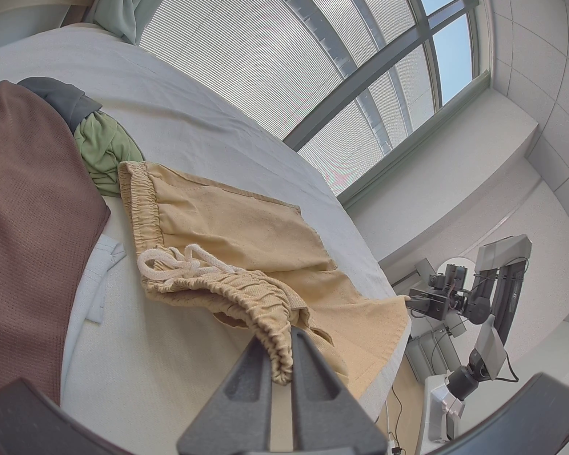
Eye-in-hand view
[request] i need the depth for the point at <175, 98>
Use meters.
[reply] 0.451
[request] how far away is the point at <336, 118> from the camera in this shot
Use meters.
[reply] 1.390
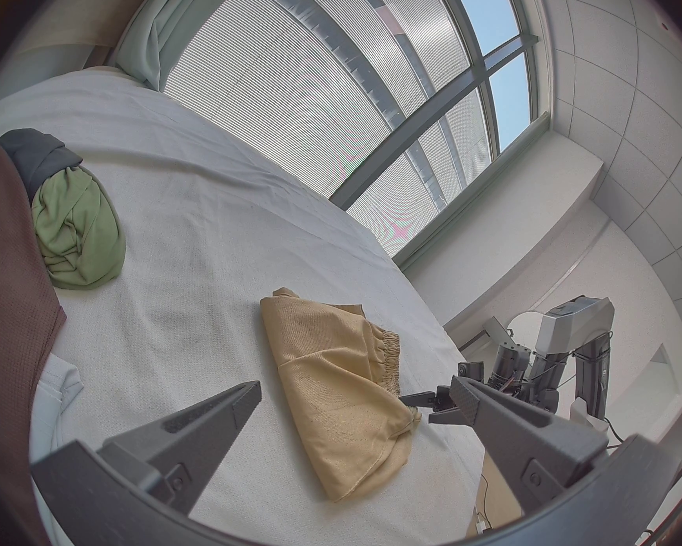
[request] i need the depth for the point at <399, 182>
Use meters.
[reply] 1.512
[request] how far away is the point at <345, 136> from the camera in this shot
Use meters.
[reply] 1.163
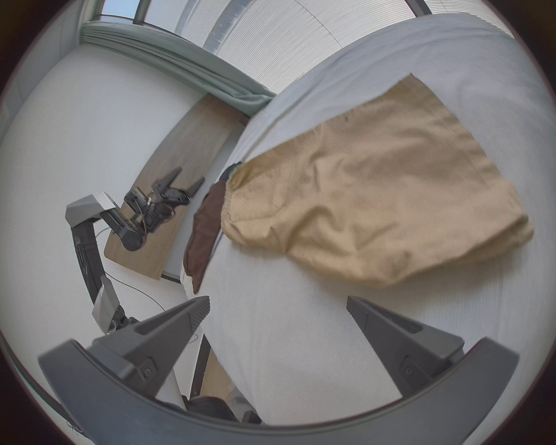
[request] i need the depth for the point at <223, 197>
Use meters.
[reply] 0.530
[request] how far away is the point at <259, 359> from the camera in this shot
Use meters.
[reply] 0.166
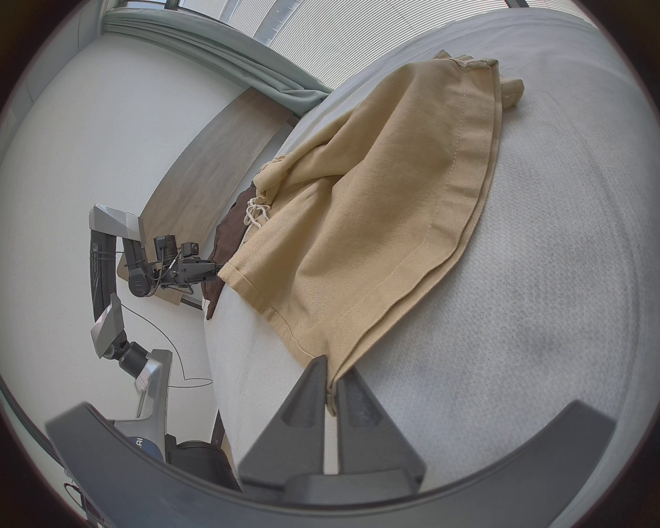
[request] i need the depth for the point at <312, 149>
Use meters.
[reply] 0.169
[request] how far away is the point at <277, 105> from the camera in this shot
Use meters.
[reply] 1.004
